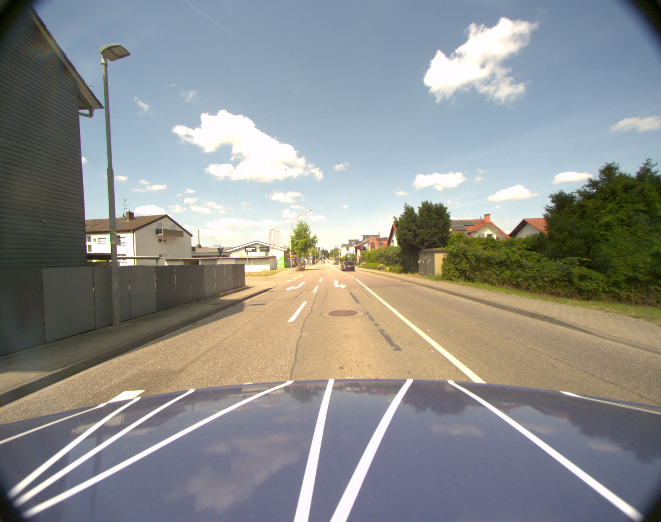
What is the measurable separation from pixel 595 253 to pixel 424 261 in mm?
9404

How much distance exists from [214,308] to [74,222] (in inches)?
201

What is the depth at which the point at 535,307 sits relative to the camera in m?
6.99

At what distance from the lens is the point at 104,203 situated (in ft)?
17.7

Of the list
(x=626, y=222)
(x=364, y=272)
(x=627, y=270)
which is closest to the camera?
(x=627, y=270)

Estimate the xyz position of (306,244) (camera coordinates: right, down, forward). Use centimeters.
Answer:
(-436, -329, 4059)

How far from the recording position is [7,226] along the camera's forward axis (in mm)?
5987

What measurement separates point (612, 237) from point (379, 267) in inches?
816

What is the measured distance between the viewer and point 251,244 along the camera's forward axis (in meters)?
51.8

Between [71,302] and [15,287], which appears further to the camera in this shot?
[71,302]

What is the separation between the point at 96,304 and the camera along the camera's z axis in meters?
5.32

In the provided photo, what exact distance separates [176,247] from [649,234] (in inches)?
2221

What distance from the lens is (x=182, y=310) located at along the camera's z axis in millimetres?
8176

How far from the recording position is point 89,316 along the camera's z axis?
5.18m

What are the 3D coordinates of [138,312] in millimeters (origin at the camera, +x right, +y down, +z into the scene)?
(-5380, 1359, 6453)

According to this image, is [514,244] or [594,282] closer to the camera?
[594,282]

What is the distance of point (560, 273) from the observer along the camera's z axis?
499 inches

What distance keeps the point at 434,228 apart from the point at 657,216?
10985 mm

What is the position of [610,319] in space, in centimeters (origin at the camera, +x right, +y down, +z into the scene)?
(667, 133, 556)

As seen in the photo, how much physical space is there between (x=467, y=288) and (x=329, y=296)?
6850 mm

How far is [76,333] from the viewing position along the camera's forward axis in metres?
4.89

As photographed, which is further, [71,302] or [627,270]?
[627,270]

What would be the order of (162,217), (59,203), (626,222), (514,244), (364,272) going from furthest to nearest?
1. (162,217)
2. (364,272)
3. (514,244)
4. (626,222)
5. (59,203)
